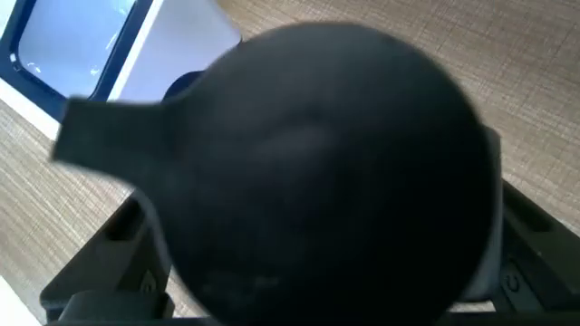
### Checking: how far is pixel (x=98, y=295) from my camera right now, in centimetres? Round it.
6

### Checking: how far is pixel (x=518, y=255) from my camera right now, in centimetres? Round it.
7

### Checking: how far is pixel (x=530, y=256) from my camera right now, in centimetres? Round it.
7

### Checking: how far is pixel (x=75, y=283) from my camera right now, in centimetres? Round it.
6

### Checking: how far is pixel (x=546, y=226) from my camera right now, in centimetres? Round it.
7

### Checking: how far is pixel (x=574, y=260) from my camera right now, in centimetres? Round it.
6

